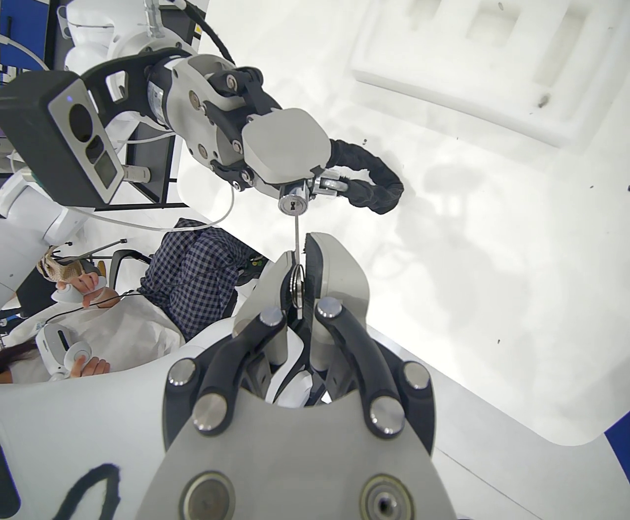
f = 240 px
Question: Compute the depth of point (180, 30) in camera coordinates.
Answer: about 0.725 m

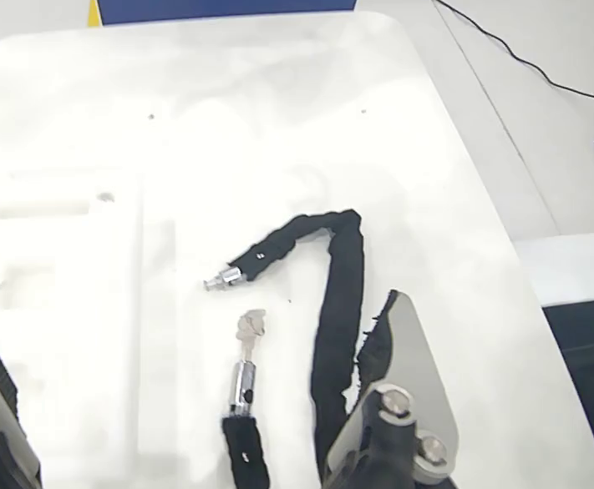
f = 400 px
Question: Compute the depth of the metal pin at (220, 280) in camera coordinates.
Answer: about 0.371 m

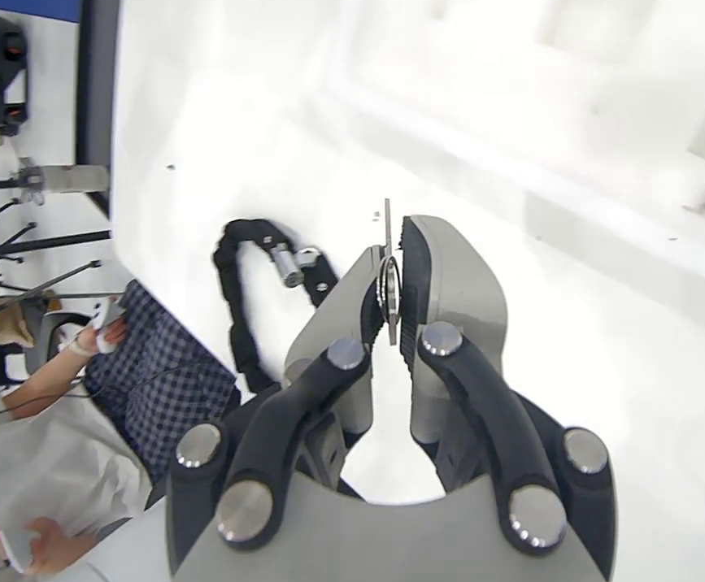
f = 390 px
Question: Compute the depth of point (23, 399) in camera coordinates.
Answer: about 0.906 m

